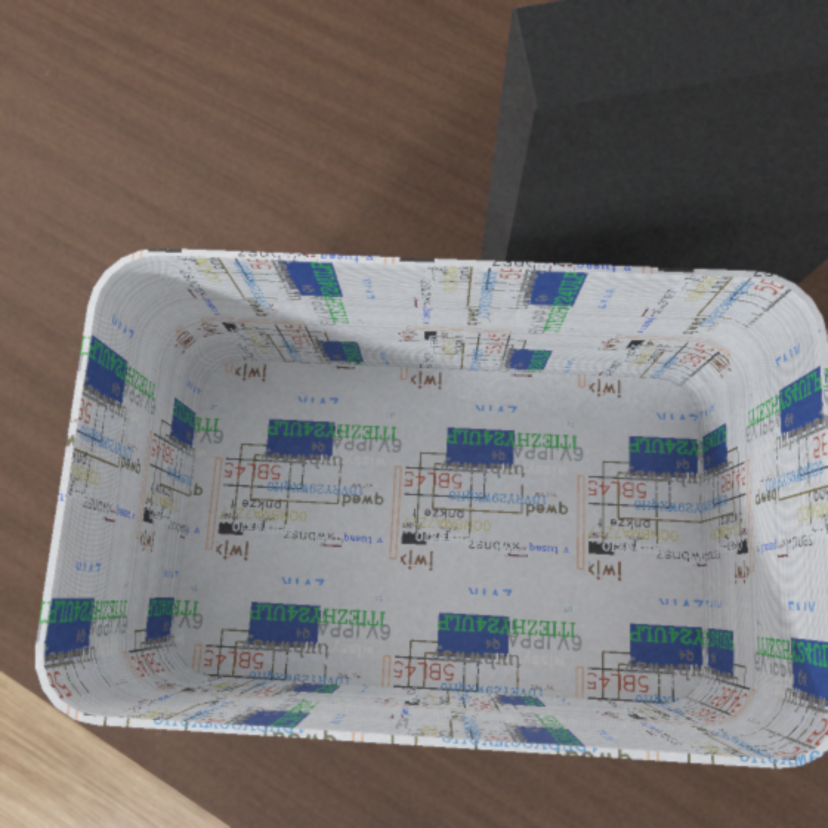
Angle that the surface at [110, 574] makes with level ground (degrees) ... 90
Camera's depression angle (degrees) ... 77
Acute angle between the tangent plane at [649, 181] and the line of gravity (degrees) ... 0
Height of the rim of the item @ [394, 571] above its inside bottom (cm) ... 12.9
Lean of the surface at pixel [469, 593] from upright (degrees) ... 90
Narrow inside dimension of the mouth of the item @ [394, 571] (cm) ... 15.5
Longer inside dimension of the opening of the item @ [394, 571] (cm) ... 25.0
